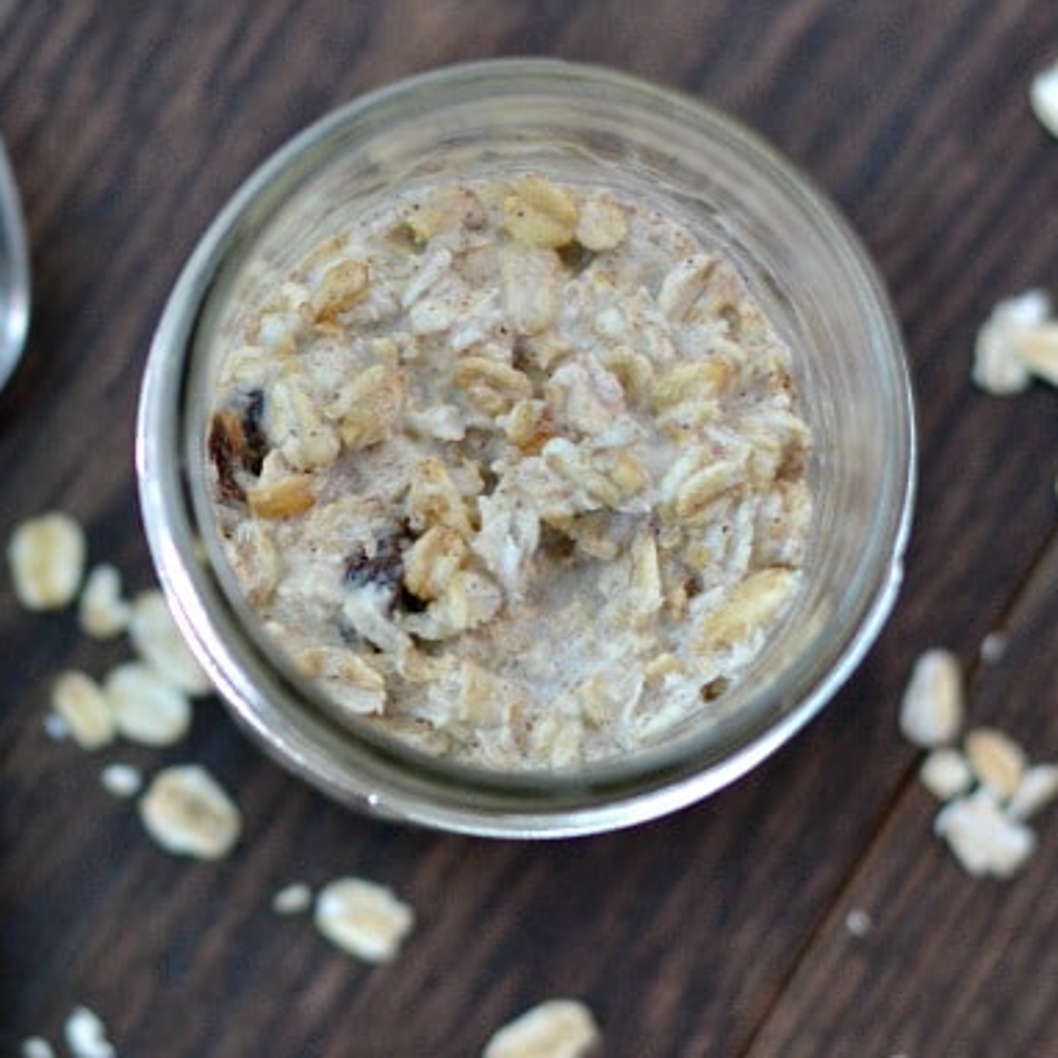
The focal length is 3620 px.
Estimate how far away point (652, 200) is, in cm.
37.2
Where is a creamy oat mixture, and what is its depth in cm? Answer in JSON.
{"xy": [513, 469], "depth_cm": 35.8}
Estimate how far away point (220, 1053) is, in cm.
38.4
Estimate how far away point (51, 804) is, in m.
0.39
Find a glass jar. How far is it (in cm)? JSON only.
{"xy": [729, 225], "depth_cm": 36.9}
